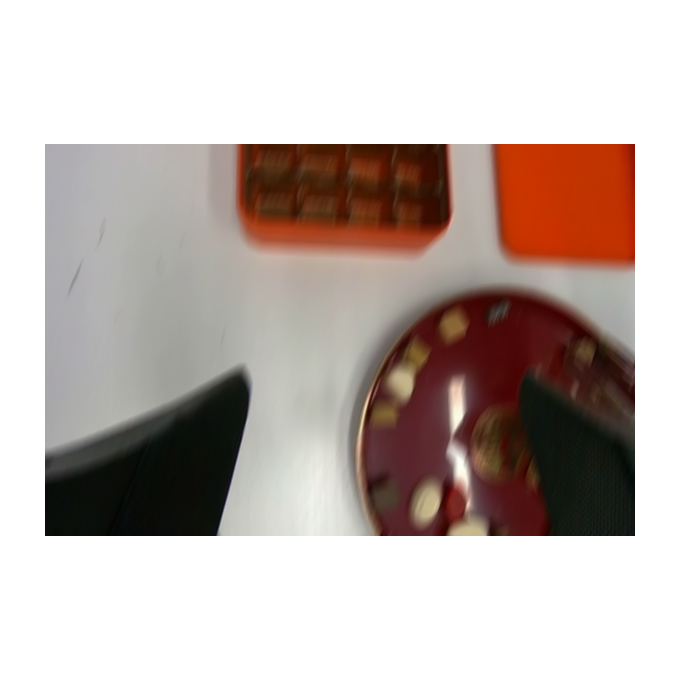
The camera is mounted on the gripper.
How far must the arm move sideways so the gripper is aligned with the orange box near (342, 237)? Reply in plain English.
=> 1.6 inches left or so.
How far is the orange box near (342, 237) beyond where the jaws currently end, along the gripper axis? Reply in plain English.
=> 9.0 inches or so.
